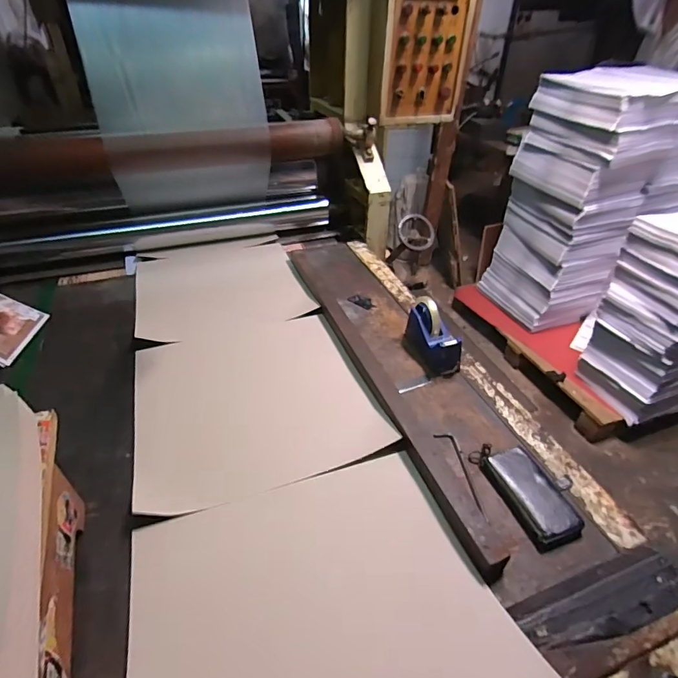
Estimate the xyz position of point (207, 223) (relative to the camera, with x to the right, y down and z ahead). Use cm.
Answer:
(-43.3, -38.0, 137.2)

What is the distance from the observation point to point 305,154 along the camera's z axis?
1.259 meters

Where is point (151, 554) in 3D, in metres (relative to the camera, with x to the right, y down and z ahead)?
(-0.273, 0.313, 0.605)

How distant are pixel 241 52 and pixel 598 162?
55.65 inches

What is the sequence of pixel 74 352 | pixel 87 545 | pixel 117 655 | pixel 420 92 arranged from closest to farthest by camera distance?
1. pixel 117 655
2. pixel 87 545
3. pixel 74 352
4. pixel 420 92

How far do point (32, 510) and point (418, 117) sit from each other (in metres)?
1.439

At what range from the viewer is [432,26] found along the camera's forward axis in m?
1.215

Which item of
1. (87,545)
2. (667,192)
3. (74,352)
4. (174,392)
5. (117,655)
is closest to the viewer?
(117,655)

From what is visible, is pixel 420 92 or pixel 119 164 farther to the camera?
pixel 420 92

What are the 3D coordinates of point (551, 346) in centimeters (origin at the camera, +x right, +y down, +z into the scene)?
(108.1, 3.8, 212.2)

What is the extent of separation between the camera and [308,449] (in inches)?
31.70

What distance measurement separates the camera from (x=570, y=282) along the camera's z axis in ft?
6.642

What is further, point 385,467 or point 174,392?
point 174,392

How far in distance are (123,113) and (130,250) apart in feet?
1.292

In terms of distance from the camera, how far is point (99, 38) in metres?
1.020

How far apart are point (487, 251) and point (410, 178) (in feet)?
2.276

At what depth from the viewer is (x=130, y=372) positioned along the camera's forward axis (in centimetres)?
89.3

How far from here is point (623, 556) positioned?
1.938ft

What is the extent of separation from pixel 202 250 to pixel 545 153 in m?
1.587

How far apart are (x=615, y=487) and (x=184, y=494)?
163.2 cm

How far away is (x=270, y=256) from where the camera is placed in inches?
51.98

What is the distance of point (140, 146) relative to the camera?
1.116 metres

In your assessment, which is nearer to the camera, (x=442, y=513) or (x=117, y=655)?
(x=117, y=655)
